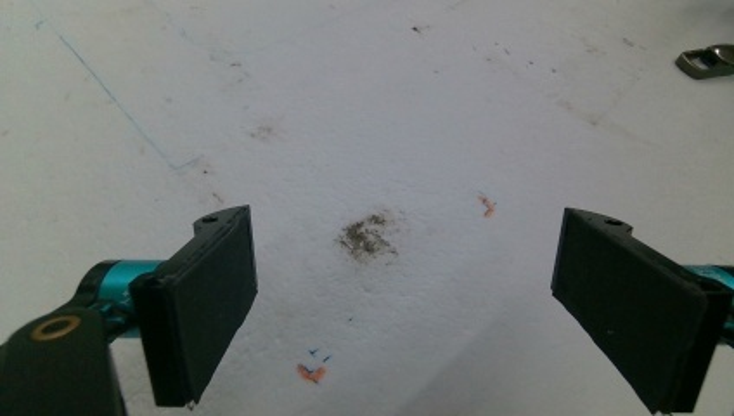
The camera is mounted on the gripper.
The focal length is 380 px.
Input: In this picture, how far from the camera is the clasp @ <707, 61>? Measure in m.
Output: Roughly 0.243m.
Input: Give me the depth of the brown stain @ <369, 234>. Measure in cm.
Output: I'd say 15.5cm.
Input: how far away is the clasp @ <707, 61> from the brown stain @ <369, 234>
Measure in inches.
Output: Approximately 10.2in.
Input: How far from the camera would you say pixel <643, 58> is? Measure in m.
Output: Pixel <643, 58> sits about 0.249m away.
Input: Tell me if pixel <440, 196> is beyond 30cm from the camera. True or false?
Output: false
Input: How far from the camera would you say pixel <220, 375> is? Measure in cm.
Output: 12.1cm, roughly.
